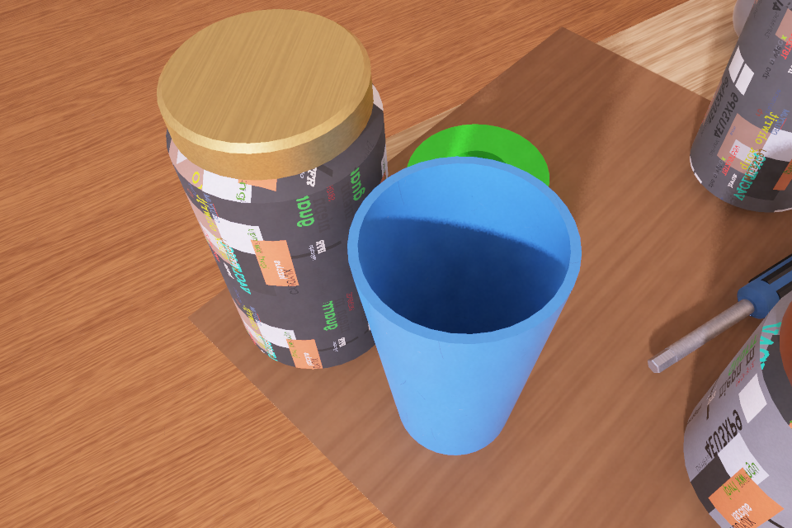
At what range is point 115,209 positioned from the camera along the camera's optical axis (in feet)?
4.799

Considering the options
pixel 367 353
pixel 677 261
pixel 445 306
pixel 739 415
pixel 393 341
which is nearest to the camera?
pixel 393 341

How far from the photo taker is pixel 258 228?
21.5 cm

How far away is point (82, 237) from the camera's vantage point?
142.2 cm

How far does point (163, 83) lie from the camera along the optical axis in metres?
0.207

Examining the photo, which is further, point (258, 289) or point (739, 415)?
point (258, 289)

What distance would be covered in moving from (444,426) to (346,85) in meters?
0.121

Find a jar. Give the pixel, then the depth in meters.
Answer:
(280,172), 0.198 meters

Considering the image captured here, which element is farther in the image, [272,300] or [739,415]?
[272,300]

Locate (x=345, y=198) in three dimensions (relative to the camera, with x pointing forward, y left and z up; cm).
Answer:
(21.6, 1.6, 2.1)

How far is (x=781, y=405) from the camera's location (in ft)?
0.643

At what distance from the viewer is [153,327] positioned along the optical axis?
1290 mm

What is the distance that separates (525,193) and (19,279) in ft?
4.589

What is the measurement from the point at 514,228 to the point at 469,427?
0.240ft

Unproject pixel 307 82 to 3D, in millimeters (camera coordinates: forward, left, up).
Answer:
(204, 26, 54)

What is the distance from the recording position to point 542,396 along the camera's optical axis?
289mm

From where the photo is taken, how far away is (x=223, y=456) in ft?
3.745

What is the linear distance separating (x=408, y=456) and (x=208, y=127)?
0.154 m
